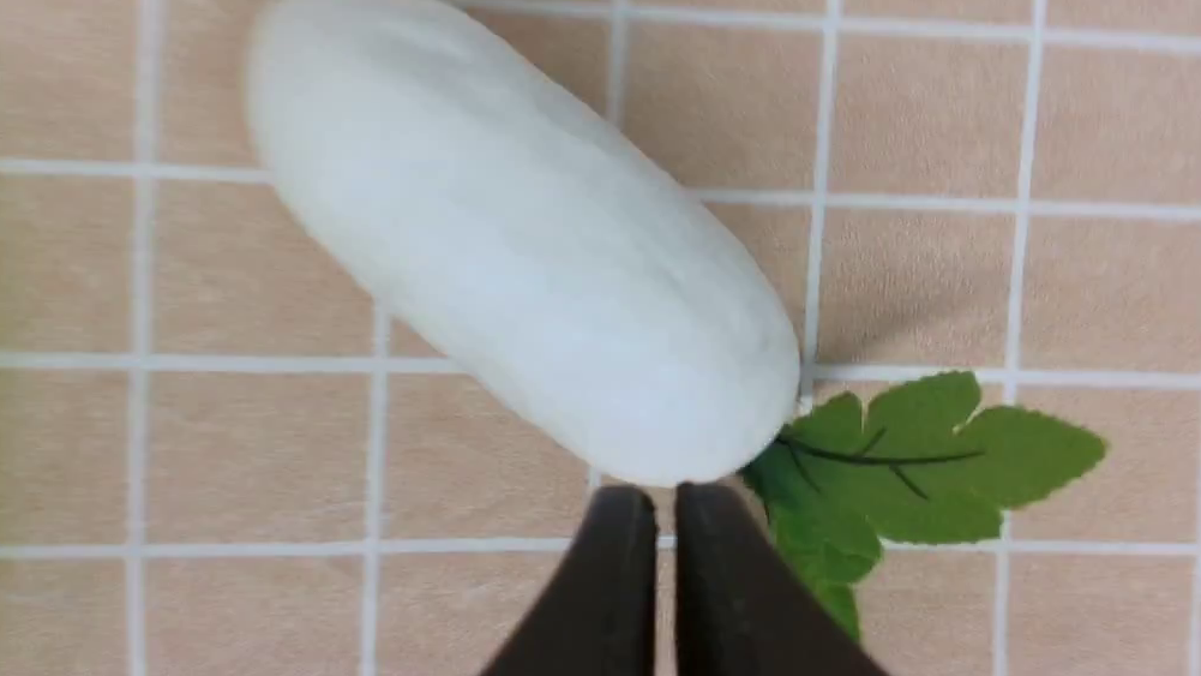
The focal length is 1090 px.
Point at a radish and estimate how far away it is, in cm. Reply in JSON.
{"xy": [518, 231], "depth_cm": 18.7}
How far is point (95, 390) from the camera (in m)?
0.23
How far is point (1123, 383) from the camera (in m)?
0.26
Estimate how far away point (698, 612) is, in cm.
9.1
